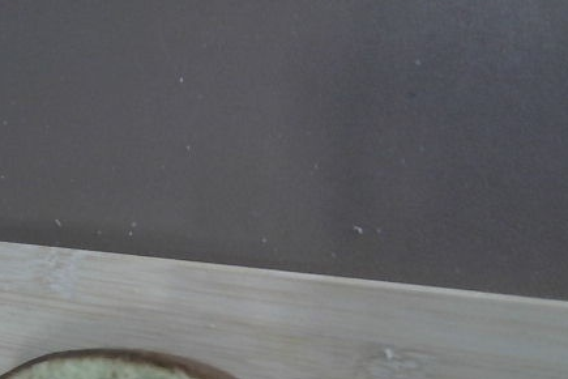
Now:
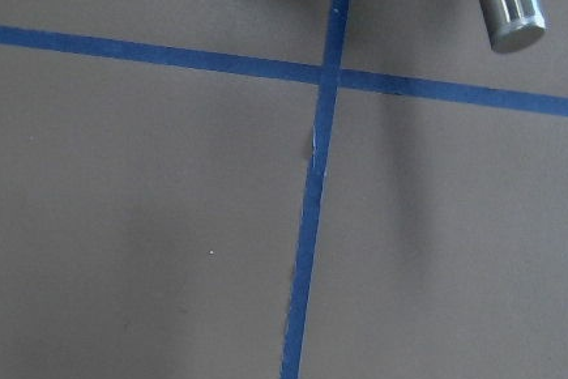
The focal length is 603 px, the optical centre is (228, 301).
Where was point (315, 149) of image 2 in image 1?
out of view
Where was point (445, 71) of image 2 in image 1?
out of view
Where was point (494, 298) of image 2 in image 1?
out of view
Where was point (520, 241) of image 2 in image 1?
out of view
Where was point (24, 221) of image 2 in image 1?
out of view
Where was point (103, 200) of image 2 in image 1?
out of view
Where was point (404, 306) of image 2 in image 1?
out of view
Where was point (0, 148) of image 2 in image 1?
out of view
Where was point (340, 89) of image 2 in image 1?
out of view
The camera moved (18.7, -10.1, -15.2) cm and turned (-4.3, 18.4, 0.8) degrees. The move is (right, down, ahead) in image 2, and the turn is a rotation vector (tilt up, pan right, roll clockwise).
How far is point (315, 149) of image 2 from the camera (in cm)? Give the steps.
Same point in image 1: out of view, so can't triangulate
Estimated depth ≈ 33.5 cm
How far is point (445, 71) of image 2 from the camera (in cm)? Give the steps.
Same point in image 1: out of view, so can't triangulate
Estimated depth ≈ 33.4 cm
